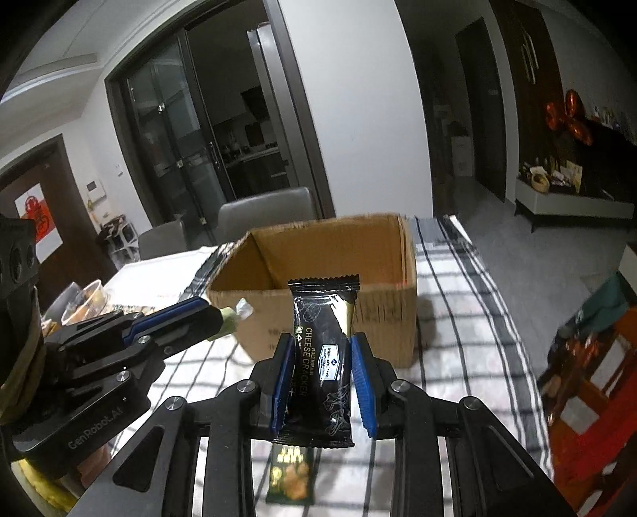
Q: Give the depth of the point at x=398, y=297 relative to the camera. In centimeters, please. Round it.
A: 21 centimeters
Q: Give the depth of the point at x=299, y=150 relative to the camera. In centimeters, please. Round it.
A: 139 centimeters
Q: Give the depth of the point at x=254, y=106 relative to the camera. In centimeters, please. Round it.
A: 297 centimeters
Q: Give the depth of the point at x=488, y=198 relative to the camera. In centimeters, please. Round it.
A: 220 centimeters
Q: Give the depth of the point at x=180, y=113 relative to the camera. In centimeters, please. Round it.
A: 124 centimeters
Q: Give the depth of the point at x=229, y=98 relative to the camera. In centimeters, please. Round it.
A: 276 centimeters
